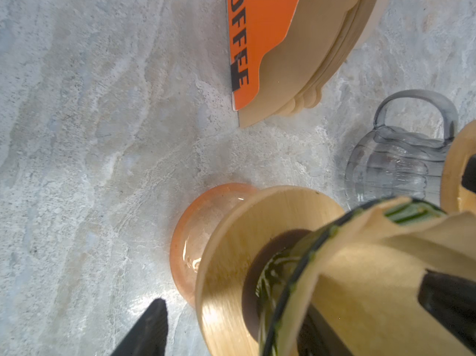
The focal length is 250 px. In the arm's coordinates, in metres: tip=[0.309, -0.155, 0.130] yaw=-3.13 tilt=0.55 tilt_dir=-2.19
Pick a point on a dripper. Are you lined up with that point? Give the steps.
Dripper: pixel (227, 249)
Where the gripper would land: (215, 285)
Error right in the image ≈ 0.006 m
Error up in the image ≈ 0.015 m
Image right, in the arm's axes = (cos(yaw), sin(yaw)) = (cos(-3.13), sin(-3.13)) = (-1.000, -0.012)
Image up, in the arm's axes = (-sin(yaw), cos(yaw)) = (0.012, -1.000)
Move = error right · image right + error up · image up = 0.006 · (-1.000, -0.012) + 0.015 · (0.012, -1.000) = (-0.006, -0.015) m
New position = tip + move = (0.309, -0.155) + (-0.006, -0.015) = (0.303, -0.170) m
Length of the move = √((-0.006)² + (-0.015)²) = 0.016 m
Lined up (within 0.02 m)? 0.016 < 0.02, so yes
